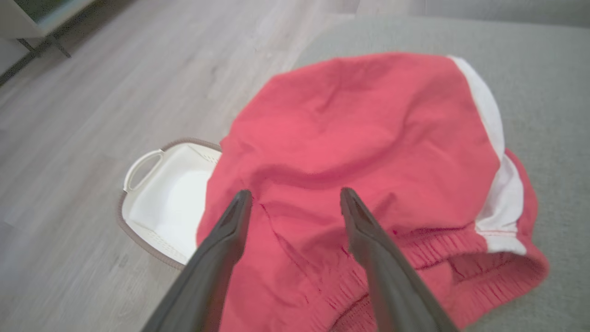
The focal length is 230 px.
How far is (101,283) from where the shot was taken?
0.55m

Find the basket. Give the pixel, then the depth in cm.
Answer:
[166,203], 51.6 cm

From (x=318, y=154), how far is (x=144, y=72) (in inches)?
48.99

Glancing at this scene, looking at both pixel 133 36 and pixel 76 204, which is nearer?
pixel 76 204

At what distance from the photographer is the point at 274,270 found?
0.14m

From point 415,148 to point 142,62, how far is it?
1368 millimetres

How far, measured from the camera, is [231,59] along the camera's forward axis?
38.36 inches

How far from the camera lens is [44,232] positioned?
26.33 inches

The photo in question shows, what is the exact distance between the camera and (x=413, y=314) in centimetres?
5.5

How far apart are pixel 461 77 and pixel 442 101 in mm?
22

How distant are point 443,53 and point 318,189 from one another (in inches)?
8.46

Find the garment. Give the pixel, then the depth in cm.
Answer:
[359,152], 15.6 cm

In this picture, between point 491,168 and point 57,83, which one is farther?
point 57,83

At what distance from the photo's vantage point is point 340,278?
12.9 cm

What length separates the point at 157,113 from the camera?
0.87m

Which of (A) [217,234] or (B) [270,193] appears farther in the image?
(B) [270,193]

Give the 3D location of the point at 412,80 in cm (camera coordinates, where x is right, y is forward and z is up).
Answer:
(8.4, 15.9, 6.8)

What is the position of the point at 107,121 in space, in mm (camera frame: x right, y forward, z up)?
(-774, 901, 222)

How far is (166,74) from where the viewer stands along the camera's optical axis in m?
1.00
